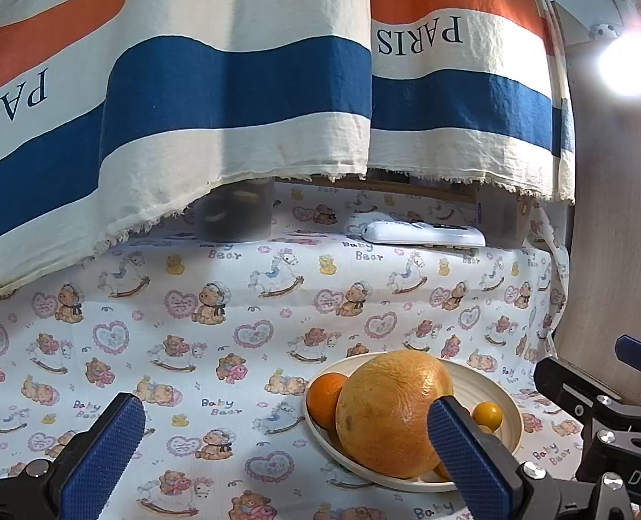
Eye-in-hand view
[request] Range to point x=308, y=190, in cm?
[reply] 43.0cm
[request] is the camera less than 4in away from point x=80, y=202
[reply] no
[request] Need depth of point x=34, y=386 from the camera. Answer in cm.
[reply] 22.6cm
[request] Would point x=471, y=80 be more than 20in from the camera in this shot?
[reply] no
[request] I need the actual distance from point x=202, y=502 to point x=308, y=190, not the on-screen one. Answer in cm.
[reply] 36.6cm
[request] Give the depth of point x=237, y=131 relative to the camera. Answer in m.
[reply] 0.236m
